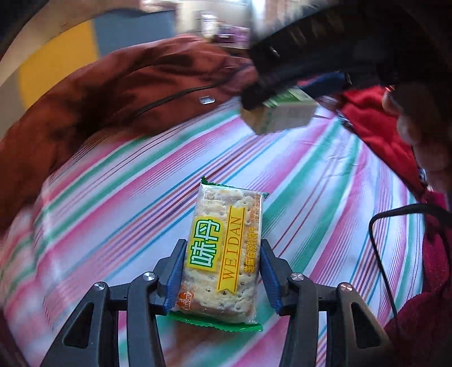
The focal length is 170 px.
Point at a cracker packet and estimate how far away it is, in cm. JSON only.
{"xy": [219, 284], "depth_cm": 9.0}
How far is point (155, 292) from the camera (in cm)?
6.9
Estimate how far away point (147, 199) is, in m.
0.155
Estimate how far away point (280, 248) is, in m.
0.130
